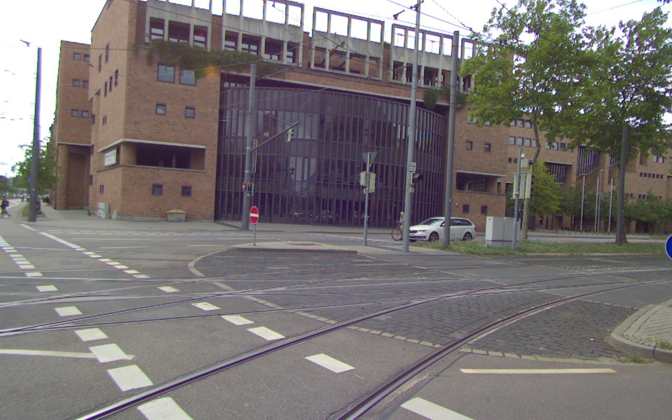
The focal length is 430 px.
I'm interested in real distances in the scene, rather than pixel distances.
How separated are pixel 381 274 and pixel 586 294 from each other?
4.39 meters

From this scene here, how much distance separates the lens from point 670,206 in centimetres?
7938

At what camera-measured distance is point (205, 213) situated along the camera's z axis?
37.5 meters

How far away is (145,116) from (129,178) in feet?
17.2

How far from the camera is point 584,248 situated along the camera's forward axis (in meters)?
23.5

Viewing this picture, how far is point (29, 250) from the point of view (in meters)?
11.8

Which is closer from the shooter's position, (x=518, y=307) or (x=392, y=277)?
(x=518, y=307)

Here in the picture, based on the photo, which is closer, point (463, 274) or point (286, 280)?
point (286, 280)

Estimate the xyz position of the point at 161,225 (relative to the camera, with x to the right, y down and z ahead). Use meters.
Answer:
(-12.41, 1.03, 29.93)

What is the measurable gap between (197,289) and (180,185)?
102ft

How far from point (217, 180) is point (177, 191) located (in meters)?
3.89

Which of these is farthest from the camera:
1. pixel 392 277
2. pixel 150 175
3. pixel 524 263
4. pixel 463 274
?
pixel 150 175

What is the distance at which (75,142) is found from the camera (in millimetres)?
55080

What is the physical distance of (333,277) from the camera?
9951mm

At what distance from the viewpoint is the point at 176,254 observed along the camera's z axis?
12879mm

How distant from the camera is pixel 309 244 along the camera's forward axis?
53.7 feet

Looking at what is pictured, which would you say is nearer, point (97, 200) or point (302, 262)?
point (302, 262)

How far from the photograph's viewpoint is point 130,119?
35.2 meters

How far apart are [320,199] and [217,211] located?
9.34 meters

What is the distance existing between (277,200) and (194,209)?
732 cm

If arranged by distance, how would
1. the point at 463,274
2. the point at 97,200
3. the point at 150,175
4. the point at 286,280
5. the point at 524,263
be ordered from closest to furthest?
1. the point at 286,280
2. the point at 463,274
3. the point at 524,263
4. the point at 150,175
5. the point at 97,200

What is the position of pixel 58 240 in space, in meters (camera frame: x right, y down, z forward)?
(-10.18, 1.07, 15.28)

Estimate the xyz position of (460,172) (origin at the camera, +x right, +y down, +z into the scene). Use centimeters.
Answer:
(1424, -412, 5053)
